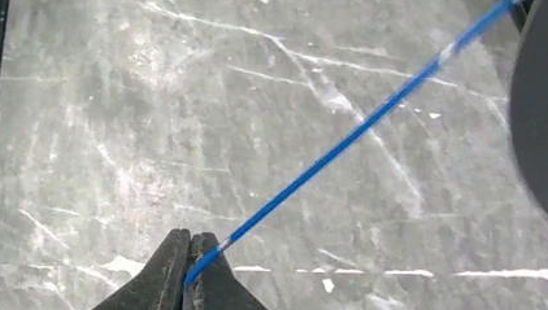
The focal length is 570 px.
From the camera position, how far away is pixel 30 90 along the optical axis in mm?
422

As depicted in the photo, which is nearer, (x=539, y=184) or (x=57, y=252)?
(x=539, y=184)

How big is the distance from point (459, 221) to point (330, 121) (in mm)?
103

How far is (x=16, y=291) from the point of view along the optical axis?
0.384 metres

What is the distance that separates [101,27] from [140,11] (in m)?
0.033

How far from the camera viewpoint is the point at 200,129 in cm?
39.6

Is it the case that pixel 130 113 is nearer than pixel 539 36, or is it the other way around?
pixel 539 36

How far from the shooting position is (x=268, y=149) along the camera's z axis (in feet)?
1.268

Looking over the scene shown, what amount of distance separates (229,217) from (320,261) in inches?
2.62

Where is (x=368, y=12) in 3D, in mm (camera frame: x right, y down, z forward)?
(64, -98, 402)

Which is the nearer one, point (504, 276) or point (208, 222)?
point (504, 276)

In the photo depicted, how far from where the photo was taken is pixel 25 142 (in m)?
0.412

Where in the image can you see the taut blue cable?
[355, 132]

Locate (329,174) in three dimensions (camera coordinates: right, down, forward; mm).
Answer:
(35, 13, 377)

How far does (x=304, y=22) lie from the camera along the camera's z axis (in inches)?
16.00

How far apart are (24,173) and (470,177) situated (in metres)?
0.312

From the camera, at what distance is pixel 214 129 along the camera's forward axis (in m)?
0.395

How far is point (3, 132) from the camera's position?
1.366 ft
